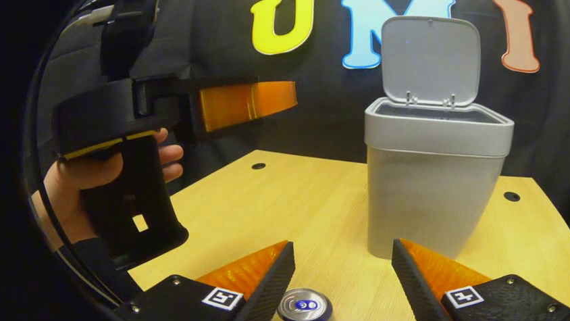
**Question:** I need to know which of pixel [489, 50] and pixel [276, 166] is farther from the camera.
**Answer:** pixel [276, 166]

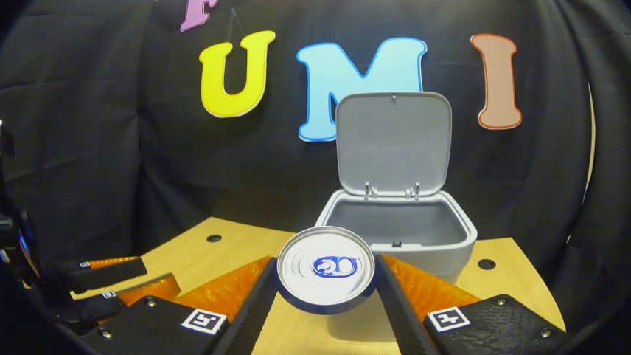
**Question:** I need to know which of pixel [313, 283] and pixel [364, 143] is farther from the camera.
**Answer:** pixel [364, 143]

